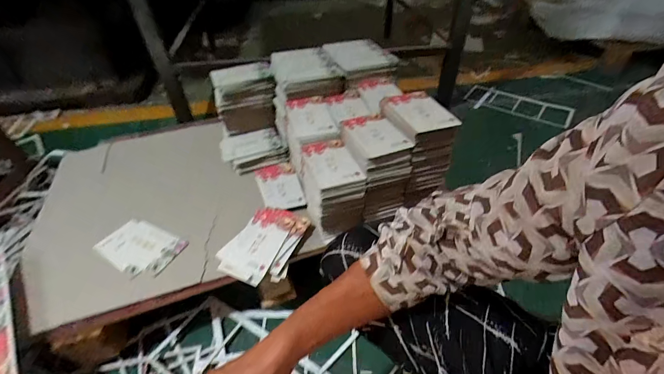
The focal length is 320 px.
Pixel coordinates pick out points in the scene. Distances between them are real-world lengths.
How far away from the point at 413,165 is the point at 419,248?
28.5 cm

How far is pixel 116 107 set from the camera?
1409mm

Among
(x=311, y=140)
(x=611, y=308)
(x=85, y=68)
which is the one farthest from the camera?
(x=85, y=68)

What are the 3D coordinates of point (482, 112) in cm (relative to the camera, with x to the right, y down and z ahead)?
(62.1, -30.5, 131.2)

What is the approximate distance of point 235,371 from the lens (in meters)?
0.305

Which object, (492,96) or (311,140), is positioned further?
(492,96)

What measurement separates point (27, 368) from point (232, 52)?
1.919m

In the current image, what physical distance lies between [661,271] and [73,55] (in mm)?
1673

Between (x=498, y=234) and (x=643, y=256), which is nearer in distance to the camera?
(x=643, y=256)

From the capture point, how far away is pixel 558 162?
9.07 inches

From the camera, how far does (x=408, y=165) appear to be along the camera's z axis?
0.589 meters

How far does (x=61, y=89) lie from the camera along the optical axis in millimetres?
1314

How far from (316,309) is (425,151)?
1.214 ft

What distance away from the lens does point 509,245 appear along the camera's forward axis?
26.9 cm

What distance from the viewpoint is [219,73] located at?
31.44 inches

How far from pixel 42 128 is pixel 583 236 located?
171.3 cm

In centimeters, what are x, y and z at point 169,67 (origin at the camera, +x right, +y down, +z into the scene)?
(-53.8, -39.6, 105.3)

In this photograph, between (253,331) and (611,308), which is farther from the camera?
(253,331)

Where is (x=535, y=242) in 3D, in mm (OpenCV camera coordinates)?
(164, 44, 257)

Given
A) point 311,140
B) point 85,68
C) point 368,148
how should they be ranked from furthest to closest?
point 85,68 → point 311,140 → point 368,148

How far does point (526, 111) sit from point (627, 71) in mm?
586

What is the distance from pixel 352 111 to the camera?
72.9 cm

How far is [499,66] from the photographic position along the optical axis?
5.230ft
